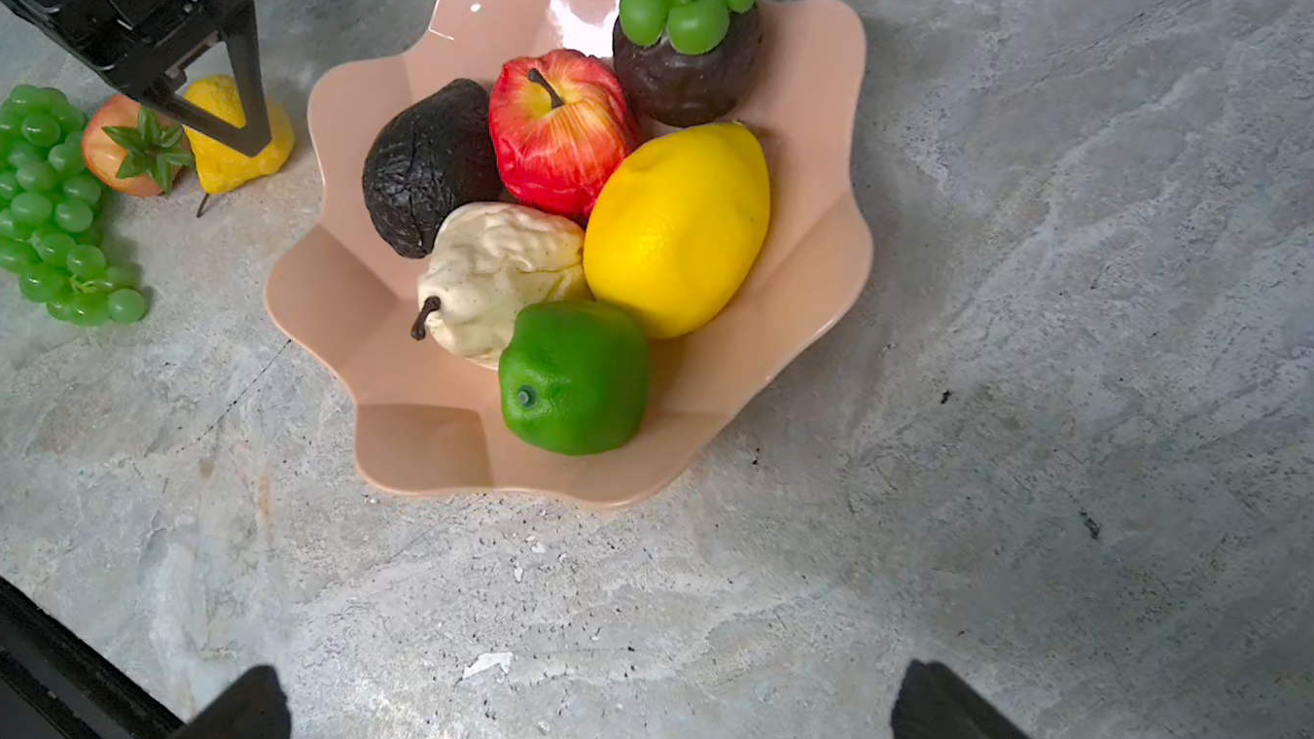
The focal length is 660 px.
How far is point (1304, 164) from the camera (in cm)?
24.4
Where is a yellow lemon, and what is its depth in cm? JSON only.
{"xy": [683, 207], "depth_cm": 22.8}
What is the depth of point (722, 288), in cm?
24.0
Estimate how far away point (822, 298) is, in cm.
21.8
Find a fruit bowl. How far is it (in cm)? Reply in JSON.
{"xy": [520, 1], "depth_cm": 31.7}
